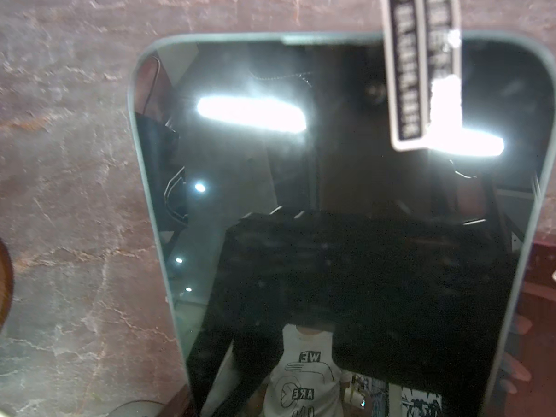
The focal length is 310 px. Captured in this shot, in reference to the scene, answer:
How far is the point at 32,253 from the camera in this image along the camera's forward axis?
24.0 cm

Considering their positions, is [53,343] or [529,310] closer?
[529,310]

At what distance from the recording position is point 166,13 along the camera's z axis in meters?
0.269

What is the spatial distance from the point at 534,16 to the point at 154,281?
326mm

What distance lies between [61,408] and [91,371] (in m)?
0.026

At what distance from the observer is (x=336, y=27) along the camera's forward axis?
0.238 m

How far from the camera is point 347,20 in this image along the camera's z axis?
9.38 inches

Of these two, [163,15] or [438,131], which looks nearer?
[438,131]

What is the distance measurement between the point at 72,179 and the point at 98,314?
0.309 feet

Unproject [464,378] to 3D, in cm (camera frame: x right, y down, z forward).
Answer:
(4.0, 3.4, 6.1)

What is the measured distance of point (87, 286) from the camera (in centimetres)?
22.7

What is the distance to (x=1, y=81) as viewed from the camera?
280mm

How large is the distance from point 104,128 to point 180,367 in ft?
0.559

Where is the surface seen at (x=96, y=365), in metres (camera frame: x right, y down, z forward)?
(-0.112, 0.093, 0.213)

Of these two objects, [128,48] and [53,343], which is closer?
[53,343]

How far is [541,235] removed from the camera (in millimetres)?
178

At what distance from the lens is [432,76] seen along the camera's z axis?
4.3cm
